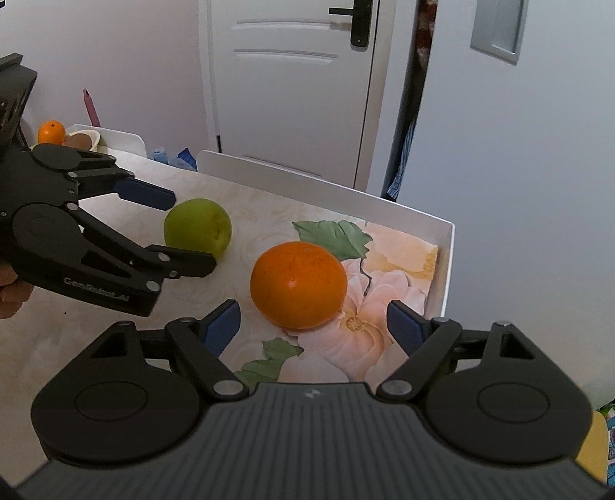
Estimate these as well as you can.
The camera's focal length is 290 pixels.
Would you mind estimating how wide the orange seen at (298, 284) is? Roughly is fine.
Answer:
The orange seen at (298, 284): about 6 cm.
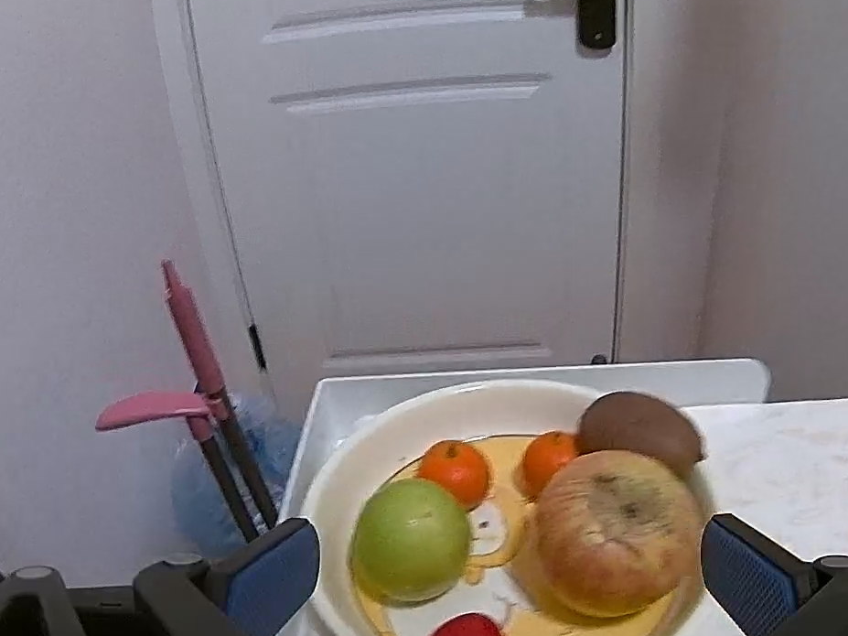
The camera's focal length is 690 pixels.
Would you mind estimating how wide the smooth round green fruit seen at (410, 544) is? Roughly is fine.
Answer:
The smooth round green fruit seen at (410, 544): about 5 cm.
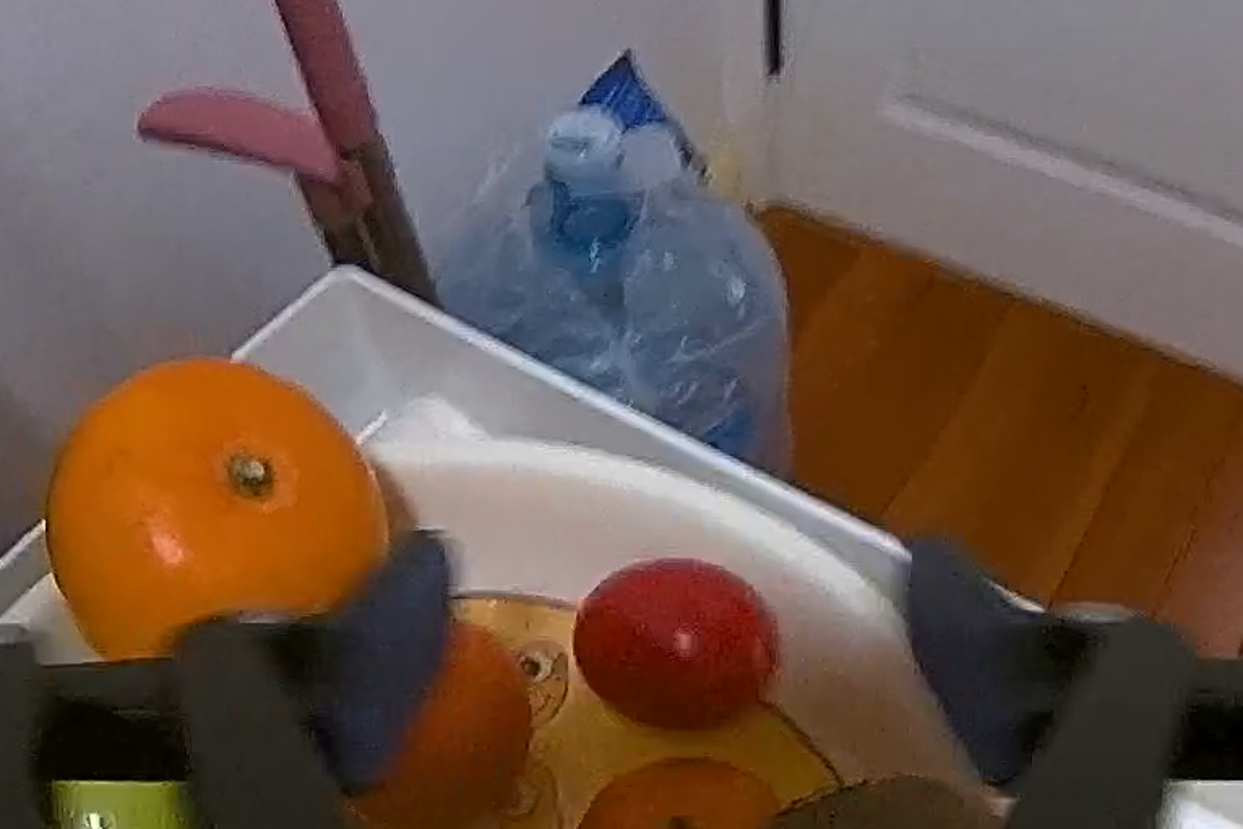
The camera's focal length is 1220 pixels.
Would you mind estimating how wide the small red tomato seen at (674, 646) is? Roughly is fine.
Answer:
The small red tomato seen at (674, 646): about 3 cm.
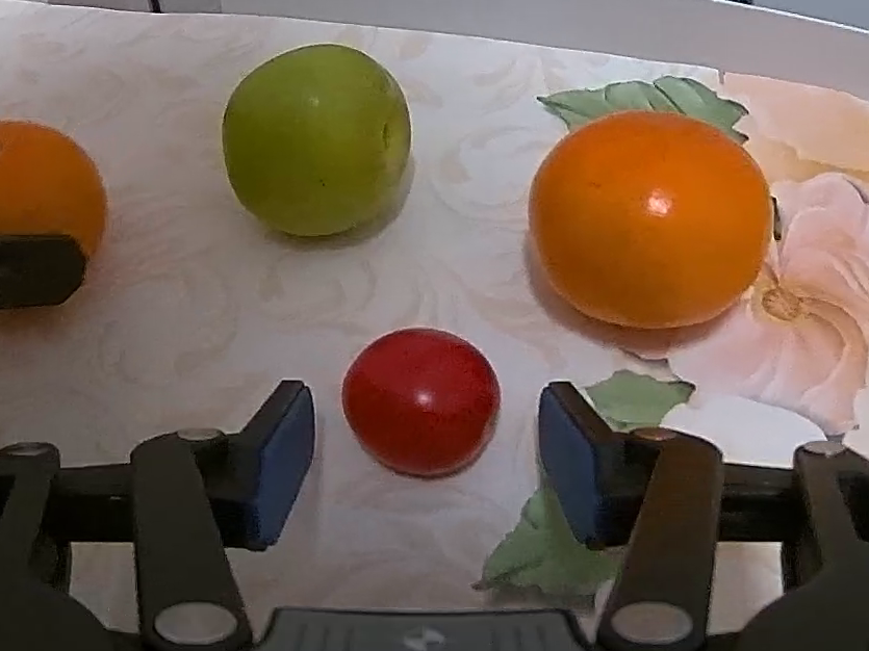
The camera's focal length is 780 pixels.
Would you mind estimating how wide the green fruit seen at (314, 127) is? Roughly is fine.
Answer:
The green fruit seen at (314, 127): about 5 cm.
